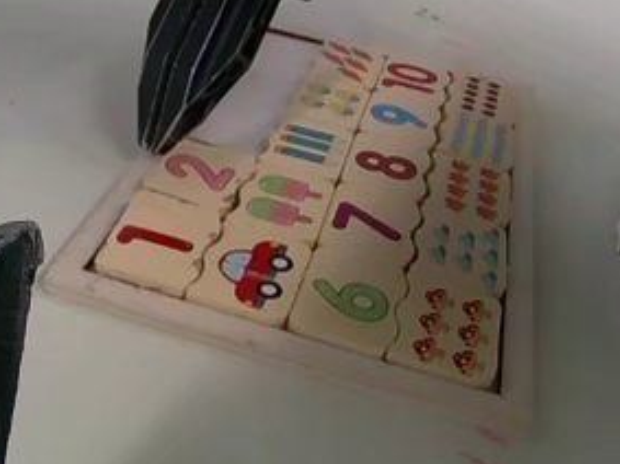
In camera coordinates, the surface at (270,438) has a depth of 20.6 cm.
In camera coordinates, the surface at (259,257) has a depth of 25.0 cm.
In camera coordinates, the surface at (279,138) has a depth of 30.4 cm.
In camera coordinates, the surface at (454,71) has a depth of 38.5 cm.
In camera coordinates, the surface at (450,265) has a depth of 26.4 cm.
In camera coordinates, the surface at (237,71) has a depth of 28.4 cm.
